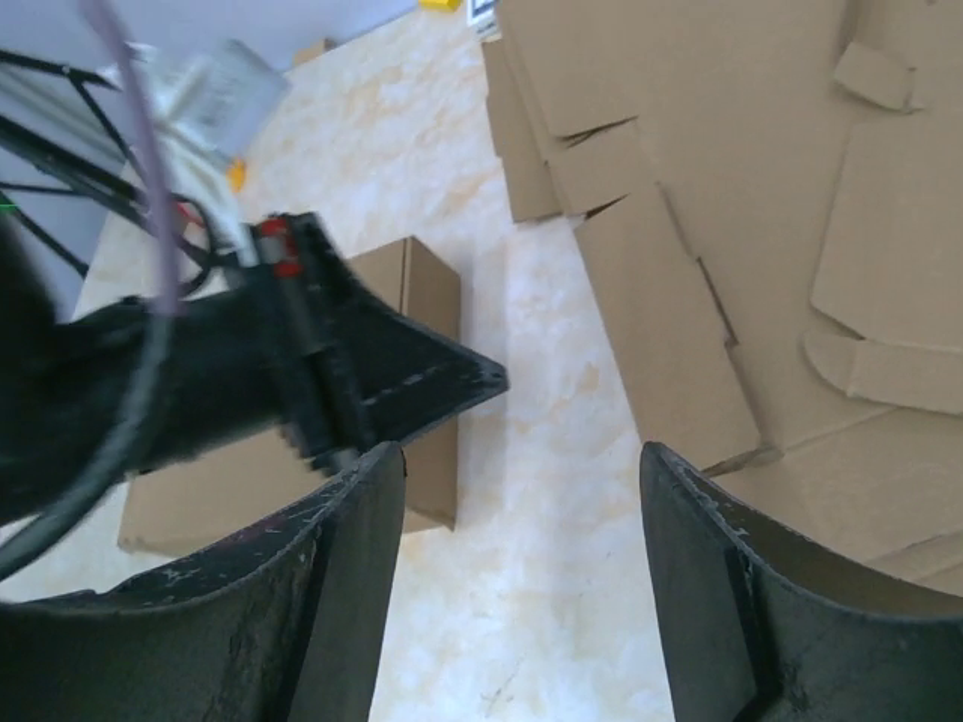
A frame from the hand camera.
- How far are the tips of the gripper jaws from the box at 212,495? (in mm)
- 363 millimeters
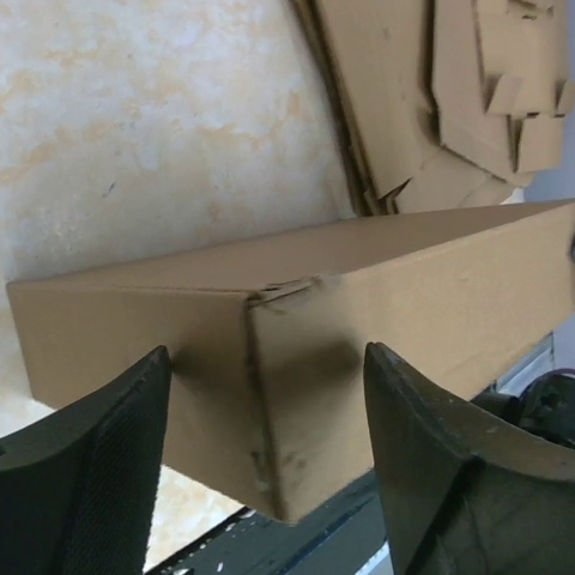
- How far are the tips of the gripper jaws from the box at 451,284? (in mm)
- 80 millimeters
